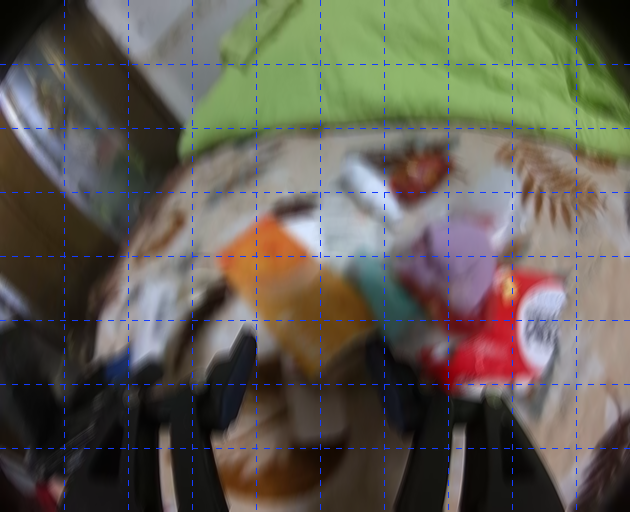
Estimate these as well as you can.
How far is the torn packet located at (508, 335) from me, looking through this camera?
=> 93 millimeters.
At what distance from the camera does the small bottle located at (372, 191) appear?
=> 198 millimeters.
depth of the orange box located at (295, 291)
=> 124 millimeters.
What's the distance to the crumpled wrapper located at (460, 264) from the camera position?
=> 84 millimeters.
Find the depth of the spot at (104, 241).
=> 676 millimeters.
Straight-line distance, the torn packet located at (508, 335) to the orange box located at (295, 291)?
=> 119 millimeters.
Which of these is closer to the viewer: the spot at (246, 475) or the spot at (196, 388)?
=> The spot at (196, 388).
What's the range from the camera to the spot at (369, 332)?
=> 105 millimeters.
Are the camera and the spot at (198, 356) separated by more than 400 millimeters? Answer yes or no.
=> No.
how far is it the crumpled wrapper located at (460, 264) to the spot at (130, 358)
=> 241 millimeters.
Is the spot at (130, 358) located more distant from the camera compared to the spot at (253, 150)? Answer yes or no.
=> No.
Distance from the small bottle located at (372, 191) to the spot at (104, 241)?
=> 977 millimeters.
